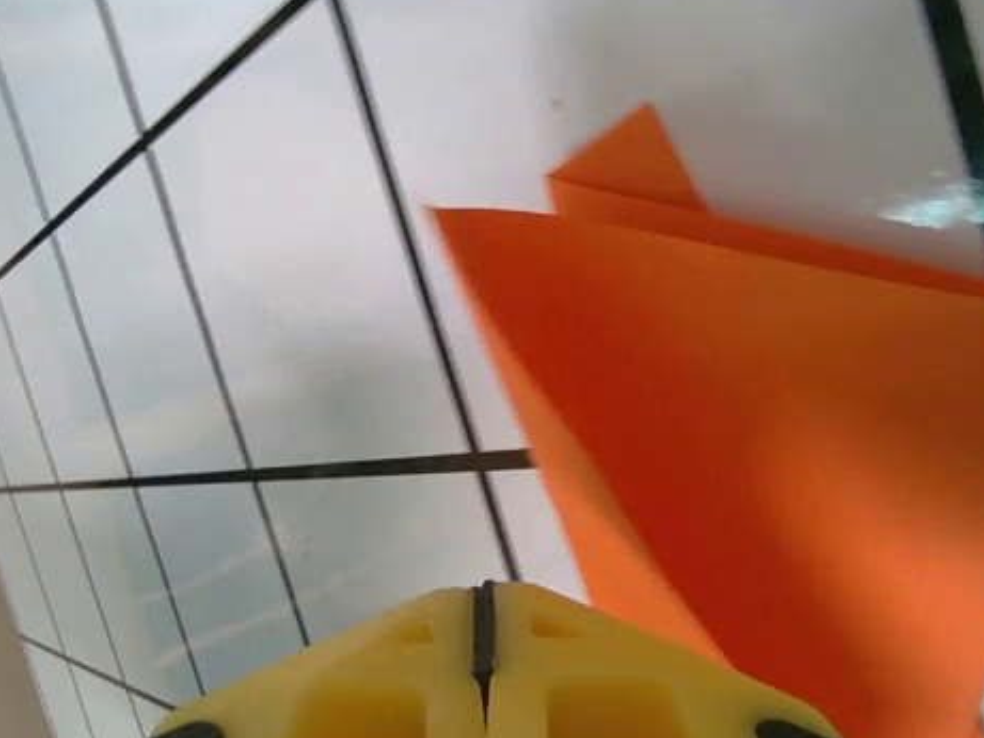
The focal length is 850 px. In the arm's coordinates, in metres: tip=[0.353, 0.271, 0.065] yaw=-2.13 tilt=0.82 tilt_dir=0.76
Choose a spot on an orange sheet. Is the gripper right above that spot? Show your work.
Orange sheet: pixel (797, 436)
Going straight down, the gripper lands at: (711, 490)
Gap right in the image ≈ 0.011 m
Gap up in the image ≈ 0.012 m
Image right, in the arm's axes = (cos(yaw), sin(yaw)) = (cos(-2.13), sin(-2.13)) = (-0.531, -0.848)
Image up, in the arm's axes = (-sin(yaw), cos(yaw)) = (0.848, -0.531)
Move = gap right · image right + gap up · image up = 0.011 · (-0.531, -0.848) + 0.012 · (0.848, -0.531) = (0.004, -0.016) m
New position = tip + move = (0.353, 0.271) + (0.004, -0.016) = (0.357, 0.255) m
Distance to move = √(0.004² + (-0.016)²) = 0.016 m
Lined up (within 0.02 m)? 0.016 < 0.02, so yes
